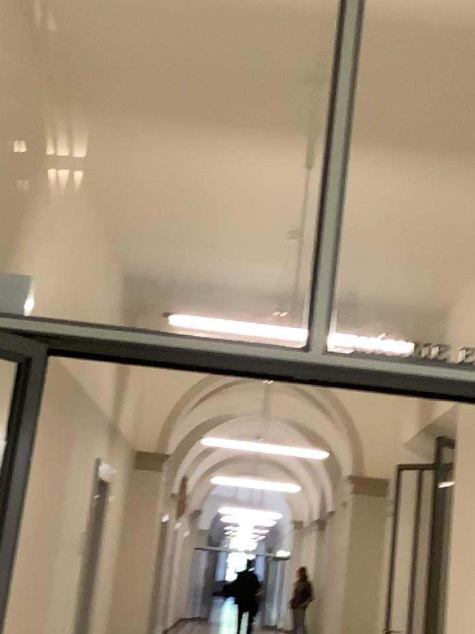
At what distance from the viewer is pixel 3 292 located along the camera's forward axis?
11.2ft

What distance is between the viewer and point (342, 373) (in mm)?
3269

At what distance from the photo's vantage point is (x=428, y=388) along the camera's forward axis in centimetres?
329

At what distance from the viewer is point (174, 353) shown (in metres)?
3.16

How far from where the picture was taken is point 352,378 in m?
3.27

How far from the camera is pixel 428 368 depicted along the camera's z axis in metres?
3.28
